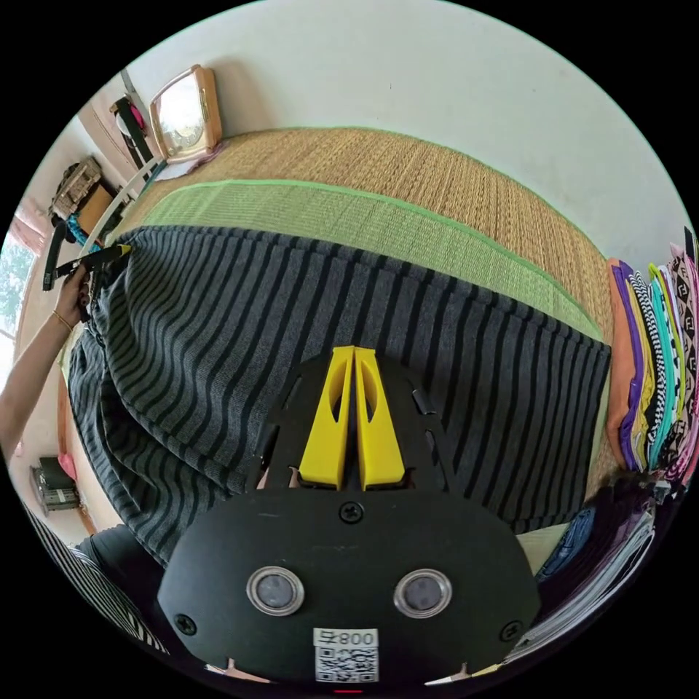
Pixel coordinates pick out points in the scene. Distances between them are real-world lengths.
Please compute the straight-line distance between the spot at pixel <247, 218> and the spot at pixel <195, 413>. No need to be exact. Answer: 269 mm.
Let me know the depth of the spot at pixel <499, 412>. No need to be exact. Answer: 169 mm.
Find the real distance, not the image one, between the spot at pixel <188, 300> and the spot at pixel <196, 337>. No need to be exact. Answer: 65 mm.
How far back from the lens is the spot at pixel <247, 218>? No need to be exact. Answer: 236 mm.
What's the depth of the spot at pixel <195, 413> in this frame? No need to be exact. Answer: 176 mm.
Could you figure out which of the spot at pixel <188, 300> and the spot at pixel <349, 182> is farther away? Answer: The spot at pixel <349, 182>.
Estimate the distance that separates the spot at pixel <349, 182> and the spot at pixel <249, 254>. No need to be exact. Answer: 182 mm.
